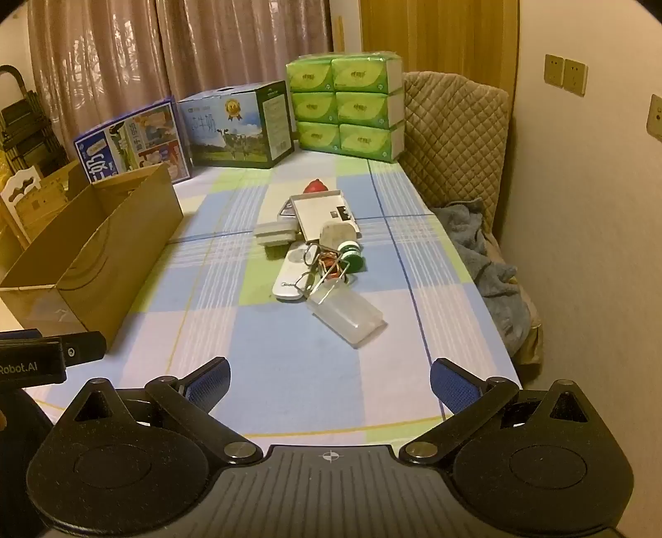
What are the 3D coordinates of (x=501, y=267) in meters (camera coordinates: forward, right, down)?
(0.751, 0.463, -0.008)

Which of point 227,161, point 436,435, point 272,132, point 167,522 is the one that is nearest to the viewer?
point 167,522

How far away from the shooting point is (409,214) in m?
0.518

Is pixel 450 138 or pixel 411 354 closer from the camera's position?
pixel 411 354

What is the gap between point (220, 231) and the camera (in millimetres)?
529

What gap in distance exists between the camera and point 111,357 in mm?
328

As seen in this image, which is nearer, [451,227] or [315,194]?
[315,194]

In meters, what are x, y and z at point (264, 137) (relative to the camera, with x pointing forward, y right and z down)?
(0.656, -0.151, -0.303)

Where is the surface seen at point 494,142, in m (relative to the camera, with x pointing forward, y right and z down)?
(0.794, 0.493, -0.390)

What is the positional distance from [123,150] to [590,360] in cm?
129.8

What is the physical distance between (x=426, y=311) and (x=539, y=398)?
29.1cm

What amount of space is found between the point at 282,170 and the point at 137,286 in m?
0.419

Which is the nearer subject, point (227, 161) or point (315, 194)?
point (315, 194)

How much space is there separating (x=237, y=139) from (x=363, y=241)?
0.440 metres

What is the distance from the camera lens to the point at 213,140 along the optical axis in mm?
707

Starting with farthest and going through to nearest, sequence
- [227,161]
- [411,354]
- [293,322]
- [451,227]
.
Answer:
[451,227], [227,161], [293,322], [411,354]

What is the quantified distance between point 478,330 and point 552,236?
0.644 m

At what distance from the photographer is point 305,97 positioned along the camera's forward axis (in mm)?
671

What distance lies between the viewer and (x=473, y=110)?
2.444 ft

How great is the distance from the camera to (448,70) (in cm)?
71.9

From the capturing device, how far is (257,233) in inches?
16.78

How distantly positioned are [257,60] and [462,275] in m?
1.520

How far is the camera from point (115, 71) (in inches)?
46.12
